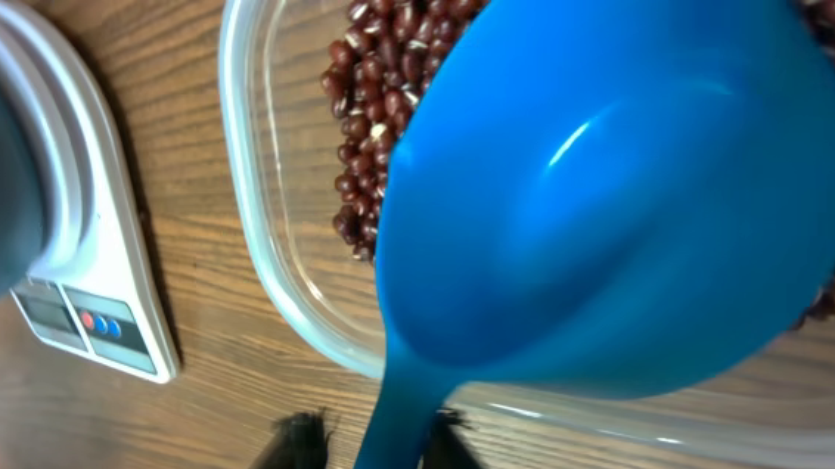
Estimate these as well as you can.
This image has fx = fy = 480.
What distance lies between the scale at <84, 295> and the tips of the gripper (cm)? No need to be exact.
That's about 27 cm.
The bowl at <770, 415>: still ahead of the fingertips after they advance 2.7 cm in the direction they face?
Yes.
Tell me the sideways distance I'd have to cover to line up with the bowl at <770, 415>. Answer in cm. No need to be exact.
Maybe 13 cm to the right.
